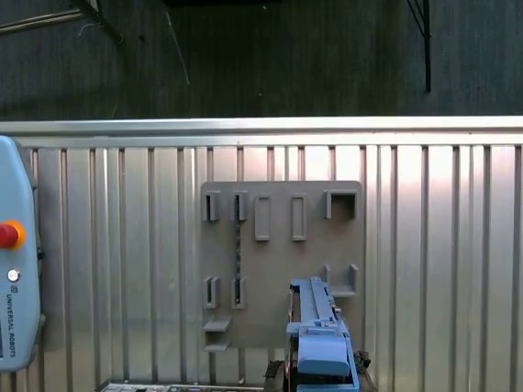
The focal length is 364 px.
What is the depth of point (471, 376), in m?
0.473
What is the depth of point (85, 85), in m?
1.305
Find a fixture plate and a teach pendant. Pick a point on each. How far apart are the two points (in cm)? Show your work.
Fixture plate: pixel (276, 256), depth: about 46.4 cm
Teach pendant: pixel (13, 267), depth: about 44.2 cm
Gap across the image: about 32.3 cm
Depth gap = 46.4 - 44.2 = 2.2 cm
Straight-line distance = sqrt(gap across the image^2 + depth gap^2) = sqrt(32.3^2 + 2.2^2) = 32.4 cm
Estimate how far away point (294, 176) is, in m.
0.468
